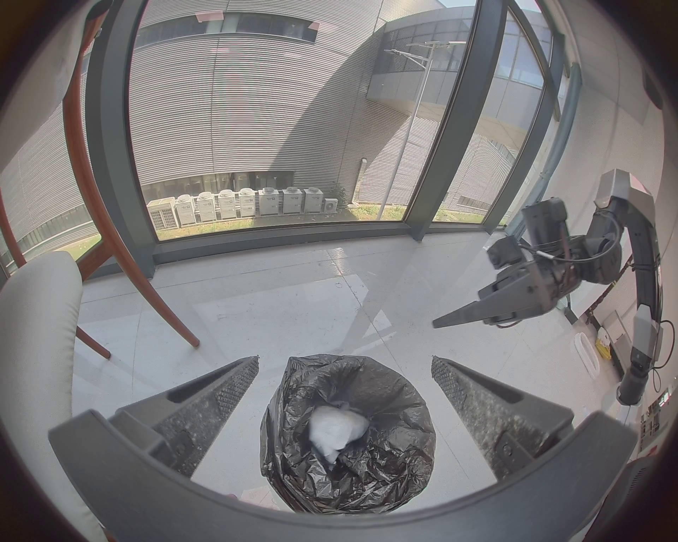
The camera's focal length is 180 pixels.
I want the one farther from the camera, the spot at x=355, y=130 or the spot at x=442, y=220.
The spot at x=442, y=220.
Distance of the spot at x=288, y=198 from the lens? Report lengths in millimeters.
743 mm.
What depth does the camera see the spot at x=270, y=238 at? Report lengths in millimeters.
758 mm.
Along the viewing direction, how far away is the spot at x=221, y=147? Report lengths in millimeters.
488 mm.
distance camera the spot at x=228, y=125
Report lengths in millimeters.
447 mm.
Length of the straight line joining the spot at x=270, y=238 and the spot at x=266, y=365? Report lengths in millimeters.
514 mm.
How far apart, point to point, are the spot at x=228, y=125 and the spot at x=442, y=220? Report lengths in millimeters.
1552 mm.
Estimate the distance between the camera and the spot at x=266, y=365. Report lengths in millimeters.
446 mm.
